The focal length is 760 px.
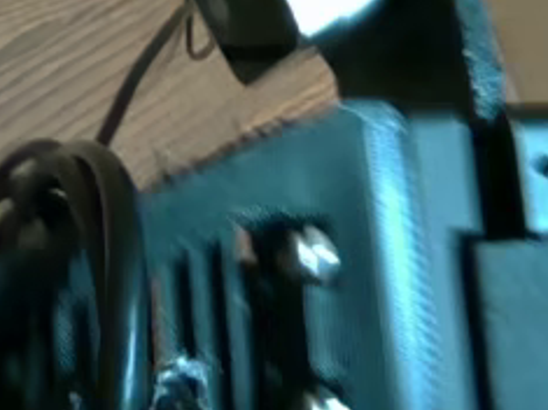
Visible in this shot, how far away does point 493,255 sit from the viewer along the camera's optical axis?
0.109 metres

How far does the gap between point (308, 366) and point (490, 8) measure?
888mm

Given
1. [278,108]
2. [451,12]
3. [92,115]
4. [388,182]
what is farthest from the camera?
[278,108]

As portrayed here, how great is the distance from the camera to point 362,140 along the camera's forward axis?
0.104 m

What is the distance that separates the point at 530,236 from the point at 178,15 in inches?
17.10

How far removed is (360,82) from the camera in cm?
16.8

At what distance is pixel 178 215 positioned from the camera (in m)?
0.105

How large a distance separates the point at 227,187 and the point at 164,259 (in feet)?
0.044

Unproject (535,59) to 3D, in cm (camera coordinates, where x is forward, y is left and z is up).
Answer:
(92.4, -29.4, 16.9)

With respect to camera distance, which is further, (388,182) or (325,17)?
(325,17)

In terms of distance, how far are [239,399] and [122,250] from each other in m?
0.034

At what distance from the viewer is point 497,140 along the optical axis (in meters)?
0.116

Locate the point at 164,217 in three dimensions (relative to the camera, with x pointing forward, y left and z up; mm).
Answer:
(105, 15, -2)

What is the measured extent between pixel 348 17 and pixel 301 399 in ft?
0.253

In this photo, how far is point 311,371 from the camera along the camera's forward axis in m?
0.106

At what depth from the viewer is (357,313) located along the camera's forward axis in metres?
0.104

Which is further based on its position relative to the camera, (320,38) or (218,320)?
(320,38)

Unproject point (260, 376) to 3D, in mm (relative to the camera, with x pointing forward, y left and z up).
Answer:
(112, 3, -24)

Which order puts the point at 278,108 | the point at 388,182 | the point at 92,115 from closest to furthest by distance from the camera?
the point at 388,182
the point at 92,115
the point at 278,108

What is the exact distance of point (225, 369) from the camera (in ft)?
0.368

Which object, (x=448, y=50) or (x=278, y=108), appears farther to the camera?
(x=278, y=108)

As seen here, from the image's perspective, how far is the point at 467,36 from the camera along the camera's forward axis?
0.472 feet
